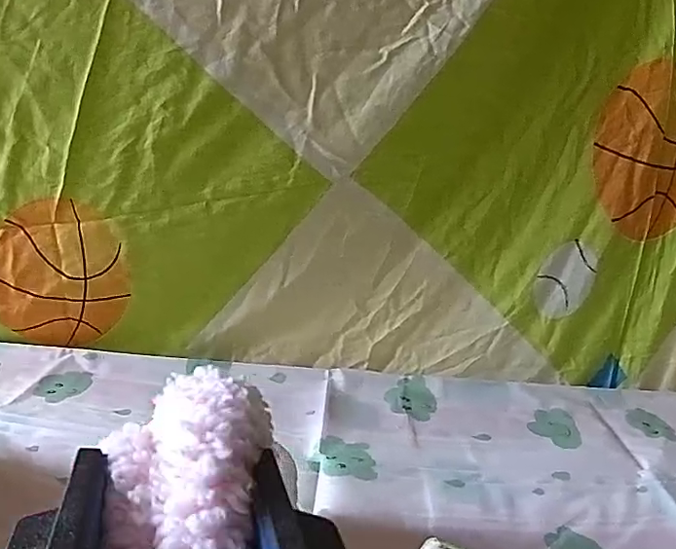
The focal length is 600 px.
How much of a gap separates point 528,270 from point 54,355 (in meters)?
0.439

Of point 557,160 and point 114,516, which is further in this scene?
point 557,160

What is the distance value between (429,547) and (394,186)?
13.13 inches

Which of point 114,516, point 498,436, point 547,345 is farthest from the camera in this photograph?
point 547,345

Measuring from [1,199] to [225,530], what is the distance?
0.481 metres

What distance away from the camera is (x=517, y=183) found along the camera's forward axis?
1.650 ft

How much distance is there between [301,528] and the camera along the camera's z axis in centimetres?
9.1

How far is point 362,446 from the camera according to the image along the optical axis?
0.393 meters

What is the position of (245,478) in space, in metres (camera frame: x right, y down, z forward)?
(-0.015, 0.036, 0.102)

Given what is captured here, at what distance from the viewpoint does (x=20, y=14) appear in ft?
1.416

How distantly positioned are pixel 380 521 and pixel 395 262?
0.836 feet

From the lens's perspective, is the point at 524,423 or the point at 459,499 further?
the point at 524,423

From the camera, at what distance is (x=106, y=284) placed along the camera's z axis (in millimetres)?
499

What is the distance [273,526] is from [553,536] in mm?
271

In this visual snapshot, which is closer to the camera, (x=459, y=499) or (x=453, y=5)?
(x=459, y=499)

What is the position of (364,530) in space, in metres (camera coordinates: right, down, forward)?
(0.020, 0.133, 0.297)

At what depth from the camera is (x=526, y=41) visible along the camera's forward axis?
0.465 metres

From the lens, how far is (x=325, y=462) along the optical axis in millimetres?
367

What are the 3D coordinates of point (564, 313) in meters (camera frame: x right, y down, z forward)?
(0.210, 0.032, 0.520)

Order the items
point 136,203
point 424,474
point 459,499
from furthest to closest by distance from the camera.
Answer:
point 136,203
point 424,474
point 459,499

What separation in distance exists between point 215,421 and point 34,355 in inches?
18.41

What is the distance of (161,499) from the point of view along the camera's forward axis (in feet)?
0.313

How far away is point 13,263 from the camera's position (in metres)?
0.484
